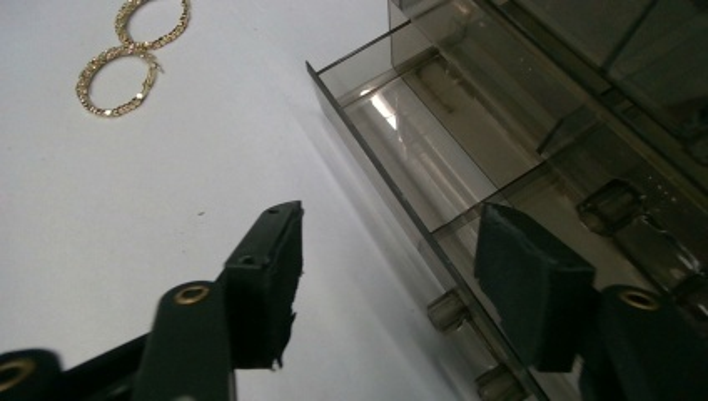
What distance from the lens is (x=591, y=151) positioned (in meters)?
0.087

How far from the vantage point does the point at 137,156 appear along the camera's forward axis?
0.173 m

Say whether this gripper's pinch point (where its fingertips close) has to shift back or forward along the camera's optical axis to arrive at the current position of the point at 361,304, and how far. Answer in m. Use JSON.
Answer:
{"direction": "forward", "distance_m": 0.021}

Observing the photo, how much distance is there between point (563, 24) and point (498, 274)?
0.180 ft

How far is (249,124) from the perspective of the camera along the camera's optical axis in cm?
17.0

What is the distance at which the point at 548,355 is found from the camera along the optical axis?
0.211ft

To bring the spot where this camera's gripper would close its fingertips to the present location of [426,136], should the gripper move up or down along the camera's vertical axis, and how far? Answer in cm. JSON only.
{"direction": "up", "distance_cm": 3.4}

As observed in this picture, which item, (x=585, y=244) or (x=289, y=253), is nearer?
(x=289, y=253)

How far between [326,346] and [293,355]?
0.49 inches

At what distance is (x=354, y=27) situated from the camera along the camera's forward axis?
0.596 feet

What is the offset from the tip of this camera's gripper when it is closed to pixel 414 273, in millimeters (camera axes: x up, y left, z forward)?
(-20, -14, 22)

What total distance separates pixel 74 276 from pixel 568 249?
184 millimetres

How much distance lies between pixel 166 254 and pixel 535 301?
14.2 cm

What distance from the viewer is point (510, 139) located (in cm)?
14.8

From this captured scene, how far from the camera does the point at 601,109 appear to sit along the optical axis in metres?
0.078

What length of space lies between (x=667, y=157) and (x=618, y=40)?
25 millimetres

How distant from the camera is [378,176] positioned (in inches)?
5.81

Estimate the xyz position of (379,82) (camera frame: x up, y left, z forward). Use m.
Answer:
(0.054, -0.012, 0.167)

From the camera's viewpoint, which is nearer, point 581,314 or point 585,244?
point 581,314

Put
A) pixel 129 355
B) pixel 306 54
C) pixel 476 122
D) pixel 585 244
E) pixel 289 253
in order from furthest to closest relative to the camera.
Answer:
1. pixel 306 54
2. pixel 476 122
3. pixel 585 244
4. pixel 289 253
5. pixel 129 355

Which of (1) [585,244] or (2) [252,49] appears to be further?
(2) [252,49]

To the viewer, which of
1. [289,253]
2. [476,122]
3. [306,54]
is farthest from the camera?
[306,54]

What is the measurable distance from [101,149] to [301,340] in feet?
0.452

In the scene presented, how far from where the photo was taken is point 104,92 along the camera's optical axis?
19.1 cm

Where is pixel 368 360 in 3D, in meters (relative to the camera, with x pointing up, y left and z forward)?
(-0.056, -0.005, 0.126)

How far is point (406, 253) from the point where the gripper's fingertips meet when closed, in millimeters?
31

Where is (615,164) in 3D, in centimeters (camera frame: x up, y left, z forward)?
(0.8, -6.0, 8.2)
